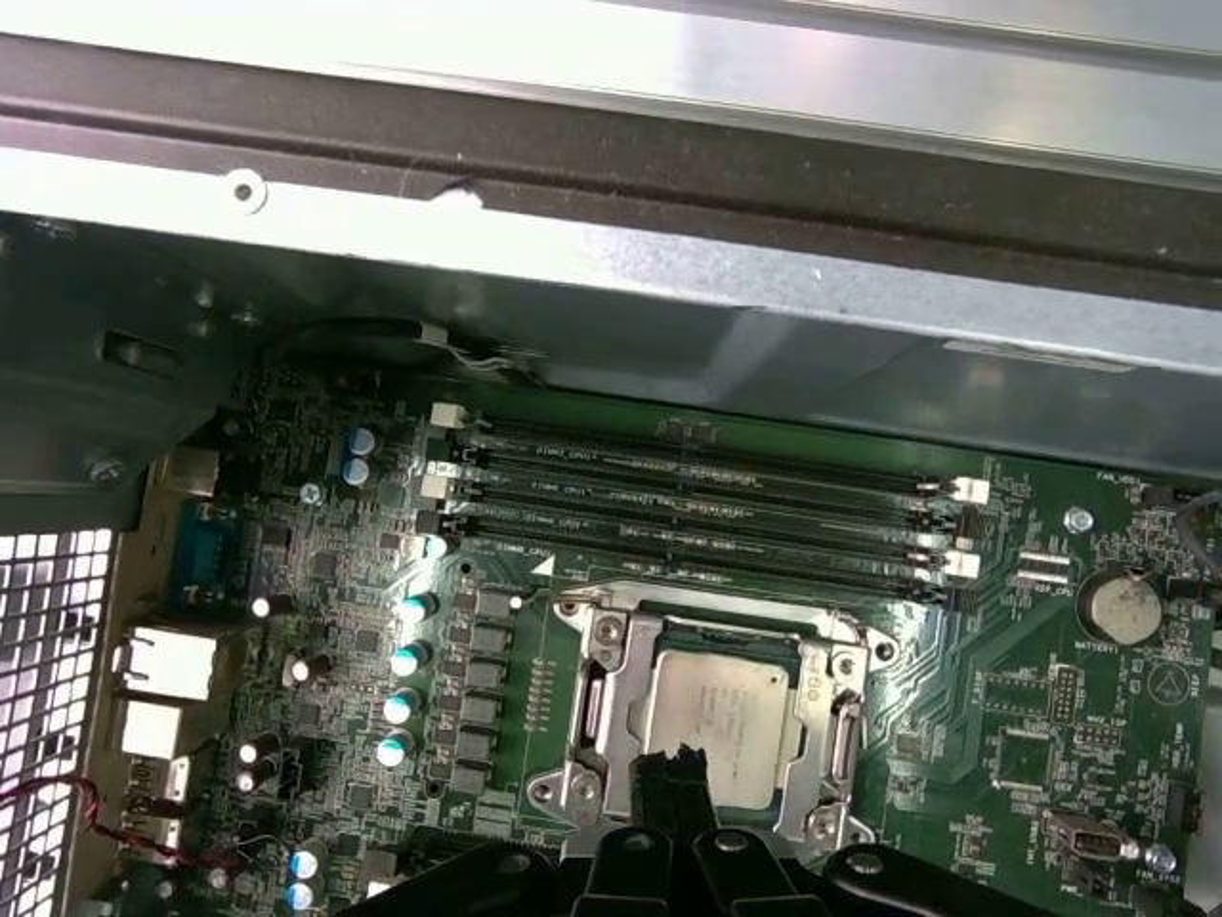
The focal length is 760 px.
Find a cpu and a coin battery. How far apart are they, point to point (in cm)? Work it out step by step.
Cpu: pixel (720, 711), depth ≈ 21.5 cm
Coin battery: pixel (1117, 608), depth ≈ 21.6 cm
Difference in the image plane ≈ 11.9 cm
Depth difference = 21.6 − 21.5 = 0.1 cm
Straight-line distance = √(difference in the image plane² + depth difference²) = √(11.9² + 0.1²) = 11.9 cm
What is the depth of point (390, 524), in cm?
22.8
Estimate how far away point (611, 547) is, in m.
0.225
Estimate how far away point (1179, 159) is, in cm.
24.7
